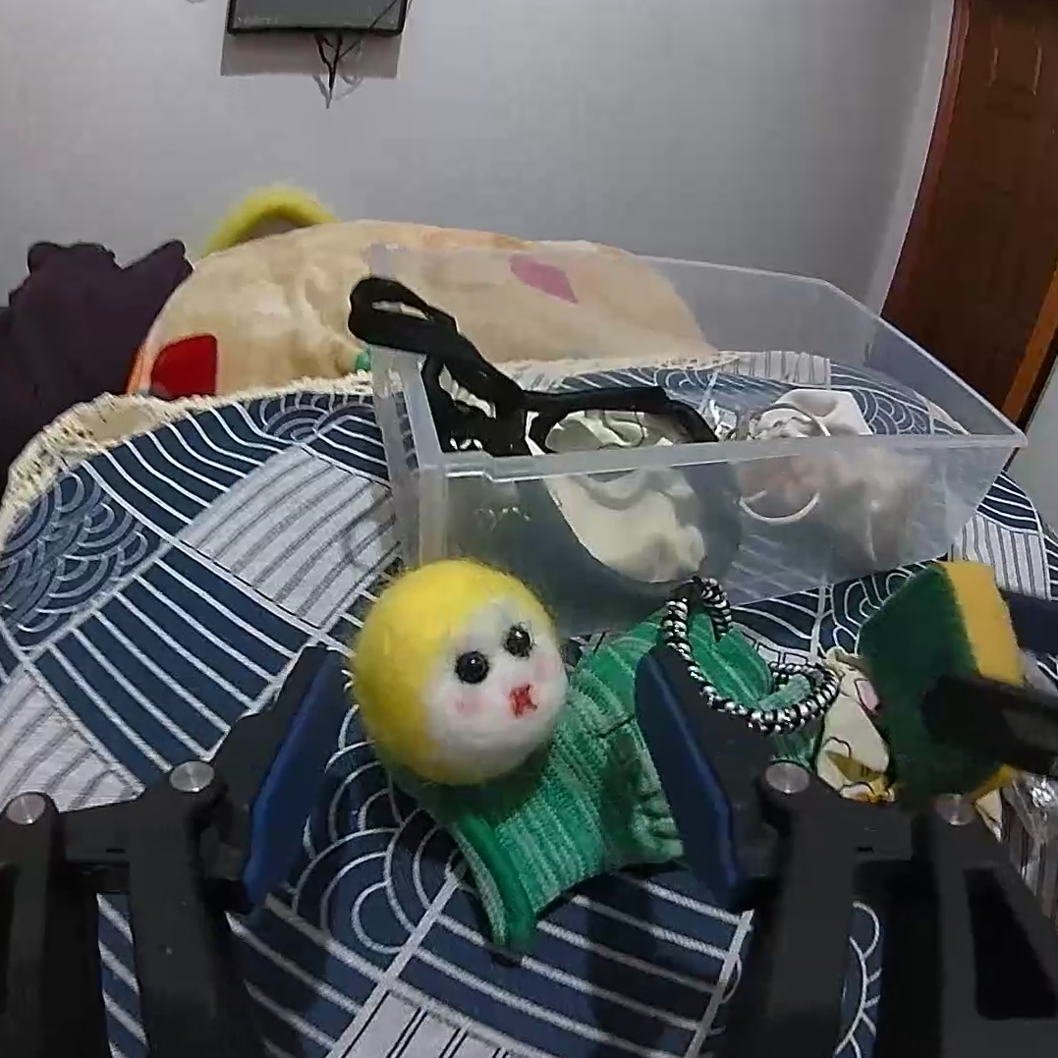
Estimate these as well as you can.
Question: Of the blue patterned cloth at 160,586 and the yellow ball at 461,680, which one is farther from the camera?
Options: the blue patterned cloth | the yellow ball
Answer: the blue patterned cloth

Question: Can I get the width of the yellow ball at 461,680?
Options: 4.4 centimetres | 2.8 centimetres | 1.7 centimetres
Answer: 4.4 centimetres

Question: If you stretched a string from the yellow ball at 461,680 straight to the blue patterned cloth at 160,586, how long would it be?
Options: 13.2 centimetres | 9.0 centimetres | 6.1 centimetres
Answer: 13.2 centimetres

